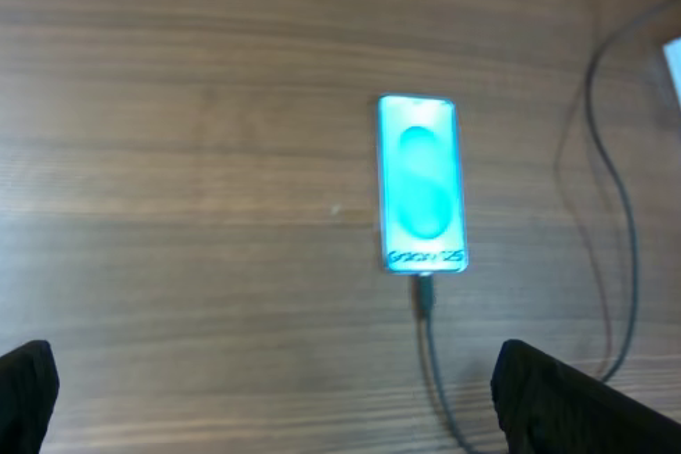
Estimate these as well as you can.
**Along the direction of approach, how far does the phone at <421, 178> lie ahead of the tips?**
That'd be 10.6 inches.

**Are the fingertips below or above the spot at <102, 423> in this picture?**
In the picture, the fingertips are above the spot at <102, 423>.

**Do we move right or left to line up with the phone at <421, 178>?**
Right, judging by the image.

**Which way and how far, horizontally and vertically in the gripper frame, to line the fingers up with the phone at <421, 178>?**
It's 4.6 inches right and 2.8 inches down in the gripper's frame.

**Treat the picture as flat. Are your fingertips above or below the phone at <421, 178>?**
In the picture, the fingertips are below the phone at <421, 178>.

